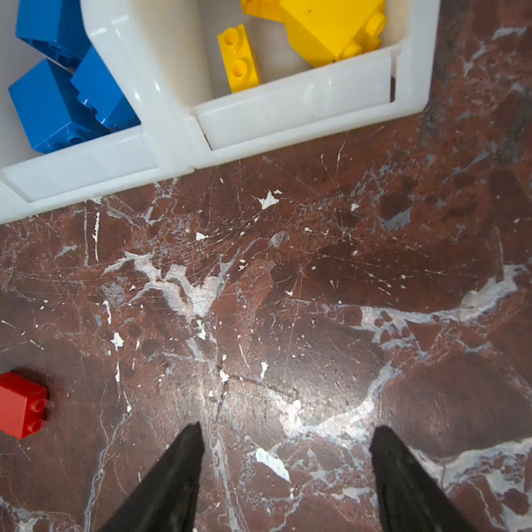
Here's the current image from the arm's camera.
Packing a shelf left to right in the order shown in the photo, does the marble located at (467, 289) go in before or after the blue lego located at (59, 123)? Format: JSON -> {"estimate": "after"}
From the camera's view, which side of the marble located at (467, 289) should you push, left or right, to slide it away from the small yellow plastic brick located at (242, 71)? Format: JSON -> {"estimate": "left"}
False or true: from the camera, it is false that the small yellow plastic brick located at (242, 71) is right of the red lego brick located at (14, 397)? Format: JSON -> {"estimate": "false"}
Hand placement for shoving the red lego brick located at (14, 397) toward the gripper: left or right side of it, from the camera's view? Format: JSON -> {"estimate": "left"}
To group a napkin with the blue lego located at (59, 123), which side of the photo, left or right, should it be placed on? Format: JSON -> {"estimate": "left"}
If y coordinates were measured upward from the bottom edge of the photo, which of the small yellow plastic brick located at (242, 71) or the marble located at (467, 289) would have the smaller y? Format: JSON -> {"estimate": "the marble"}
